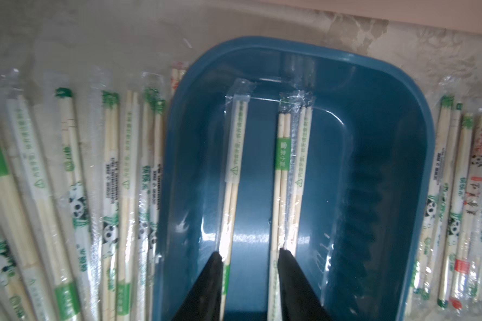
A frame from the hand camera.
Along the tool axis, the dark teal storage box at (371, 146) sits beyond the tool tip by 7.6 cm.
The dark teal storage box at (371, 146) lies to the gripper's right.
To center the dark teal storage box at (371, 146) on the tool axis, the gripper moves 9.8 cm right and 2.9 cm up.
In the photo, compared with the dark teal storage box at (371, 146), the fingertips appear lower.
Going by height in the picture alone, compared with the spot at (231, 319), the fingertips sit higher.
